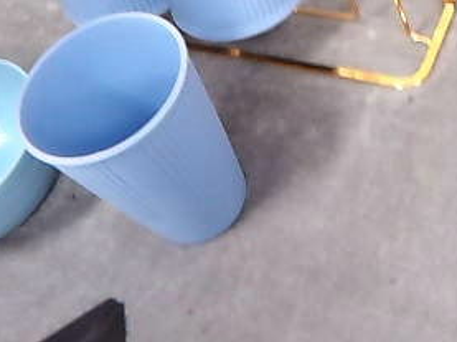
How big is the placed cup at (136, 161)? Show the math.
Physical span ≈ 11.4 cm
Opposite edges: (76, 31), (172, 239)
Span in the image = sqrt((172 - 76)^2 + (239 - 31)^2) = 229 px
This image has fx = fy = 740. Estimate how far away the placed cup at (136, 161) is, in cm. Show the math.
Distance from the camera = focal length * physical span / span in the image = 740 * 11.4 / 229 = 36.8 cm
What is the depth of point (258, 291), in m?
0.37
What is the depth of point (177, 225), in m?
0.37
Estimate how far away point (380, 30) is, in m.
0.45
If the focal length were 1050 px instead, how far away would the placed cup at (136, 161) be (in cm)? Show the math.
Distance from the camera = focal length * physical span / span in the image = 1050 * 11.4 / 229 = 52.3 cm
